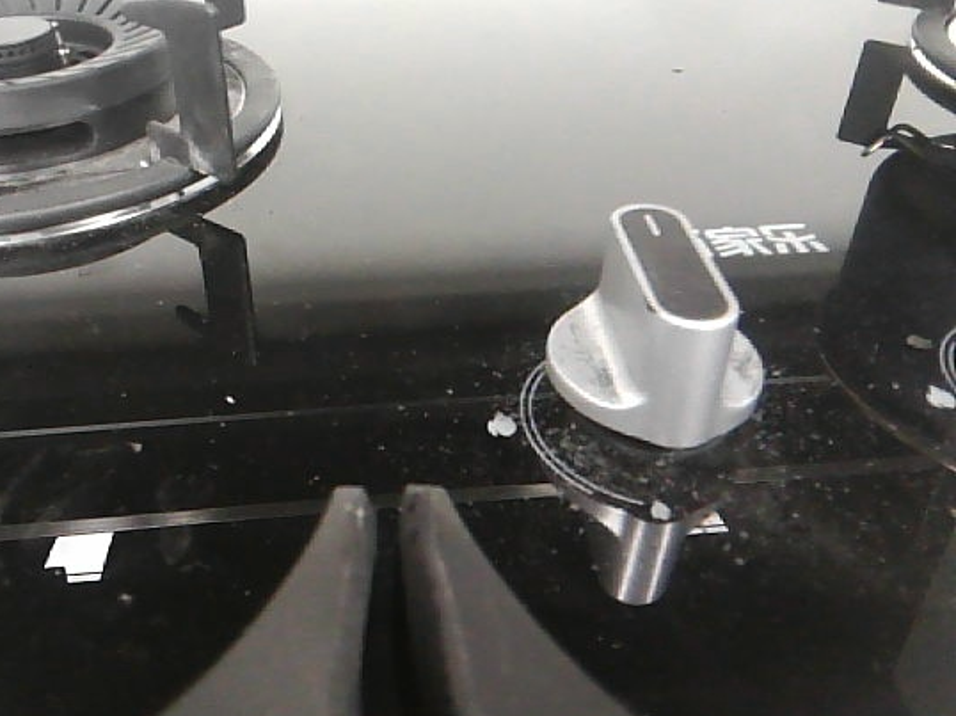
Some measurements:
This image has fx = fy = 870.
the depth move for the burner located at (18, 123) to reach the silver knob located at (649, 356), relative to the camera, is closer
The silver knob located at (649, 356), as compared with the burner located at (18, 123), is found further to the right in the image.
The way the burner located at (18, 123) must go, vertically in the frame, to land at the silver knob located at (649, 356) is down.
